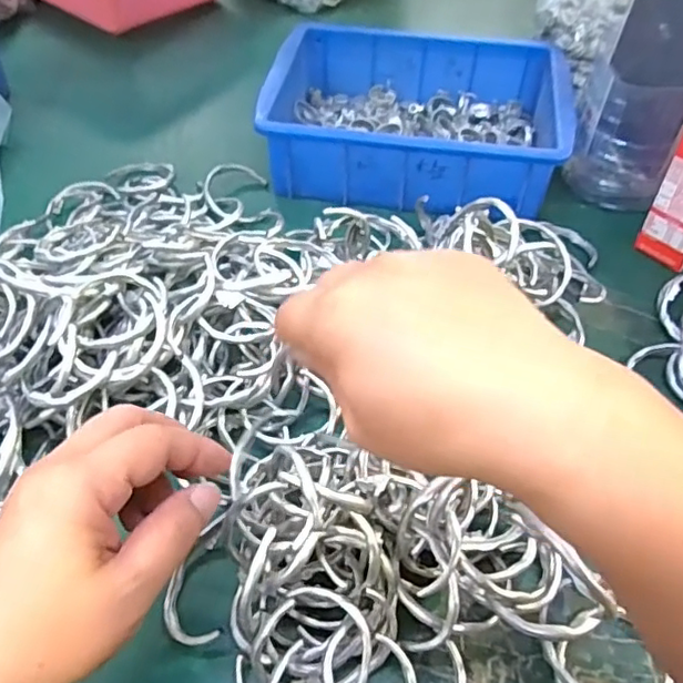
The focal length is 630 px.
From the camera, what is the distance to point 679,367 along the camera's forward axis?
40.6 centimetres

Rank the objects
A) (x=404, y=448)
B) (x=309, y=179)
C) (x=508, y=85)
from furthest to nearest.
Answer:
1. (x=508, y=85)
2. (x=309, y=179)
3. (x=404, y=448)

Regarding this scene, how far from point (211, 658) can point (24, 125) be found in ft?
1.688

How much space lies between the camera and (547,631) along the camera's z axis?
0.285m

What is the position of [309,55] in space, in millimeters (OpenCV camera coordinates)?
(-29, -265, 586)

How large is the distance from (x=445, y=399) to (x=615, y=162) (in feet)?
1.383

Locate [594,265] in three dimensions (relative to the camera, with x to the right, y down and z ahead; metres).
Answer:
(0.190, -0.057, 0.475)

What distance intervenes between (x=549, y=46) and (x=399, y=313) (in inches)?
18.67

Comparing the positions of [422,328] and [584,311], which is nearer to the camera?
[422,328]

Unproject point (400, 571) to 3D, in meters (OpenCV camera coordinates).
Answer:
(0.030, 0.115, 0.315)

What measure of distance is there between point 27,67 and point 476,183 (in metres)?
0.489

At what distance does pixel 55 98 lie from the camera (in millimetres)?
634

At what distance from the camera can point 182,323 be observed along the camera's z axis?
14.29 inches

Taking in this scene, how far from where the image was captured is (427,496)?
29.7 centimetres

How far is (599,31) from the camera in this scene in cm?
55.2

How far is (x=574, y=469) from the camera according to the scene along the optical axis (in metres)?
0.174

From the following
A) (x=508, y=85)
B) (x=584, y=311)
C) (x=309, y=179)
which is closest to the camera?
(x=584, y=311)

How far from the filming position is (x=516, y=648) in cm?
31.1

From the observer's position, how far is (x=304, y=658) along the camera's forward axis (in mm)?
292

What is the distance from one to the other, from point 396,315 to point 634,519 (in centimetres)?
8.6

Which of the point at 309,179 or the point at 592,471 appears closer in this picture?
the point at 592,471

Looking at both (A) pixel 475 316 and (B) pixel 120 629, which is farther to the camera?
(B) pixel 120 629

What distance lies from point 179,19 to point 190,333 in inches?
21.28
